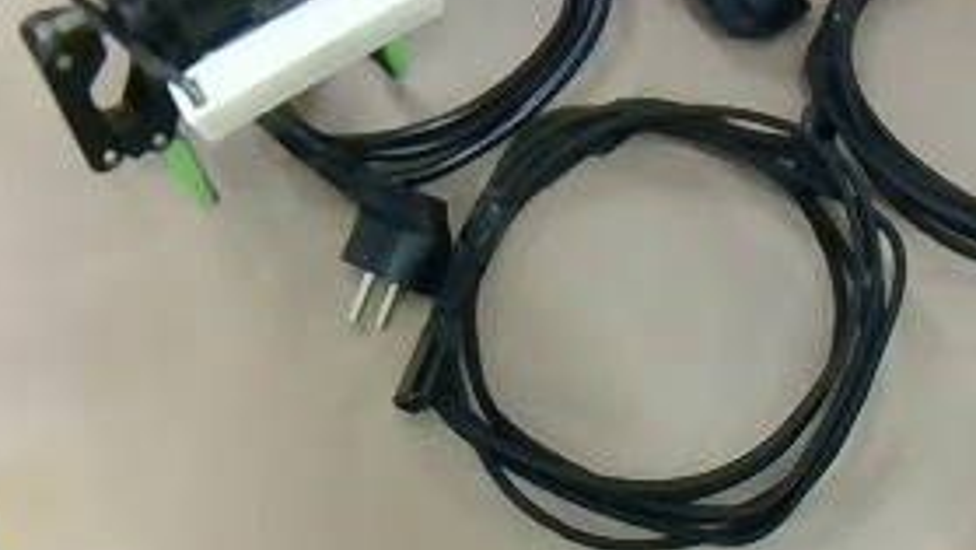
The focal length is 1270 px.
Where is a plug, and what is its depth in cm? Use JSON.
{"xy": [400, 239], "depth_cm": 43.3}
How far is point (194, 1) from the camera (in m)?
0.307
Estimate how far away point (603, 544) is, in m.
0.414
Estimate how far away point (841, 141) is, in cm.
46.3
